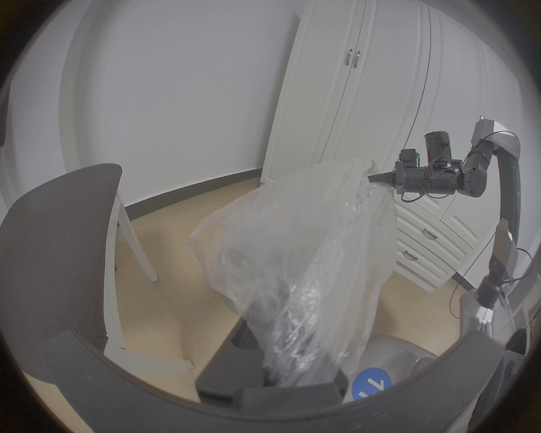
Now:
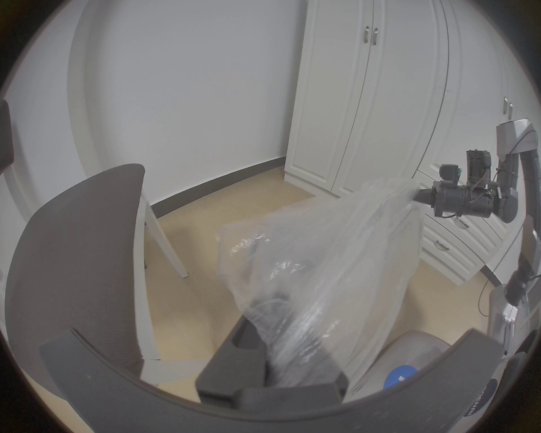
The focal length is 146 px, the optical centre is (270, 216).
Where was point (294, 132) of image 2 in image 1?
[271, 144]
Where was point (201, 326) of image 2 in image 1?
[170, 331]
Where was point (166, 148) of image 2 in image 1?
[145, 150]
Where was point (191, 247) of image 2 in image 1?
[163, 252]
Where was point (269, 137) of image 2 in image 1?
[248, 148]
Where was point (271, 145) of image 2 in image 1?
[249, 156]
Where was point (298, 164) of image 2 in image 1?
[273, 176]
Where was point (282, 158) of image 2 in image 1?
[259, 170]
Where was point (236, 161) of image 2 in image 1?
[213, 169]
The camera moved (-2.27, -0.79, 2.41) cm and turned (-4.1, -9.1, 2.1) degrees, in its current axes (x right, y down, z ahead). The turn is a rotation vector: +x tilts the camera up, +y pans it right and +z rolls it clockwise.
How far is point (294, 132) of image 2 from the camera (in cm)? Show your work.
In image 1: (271, 144)
Lens distortion: too large to triangulate
Depth ≈ 89.2 cm
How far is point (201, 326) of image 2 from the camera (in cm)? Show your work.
In image 1: (170, 331)
Lens distortion: too large to triangulate
Depth ≈ 37.9 cm
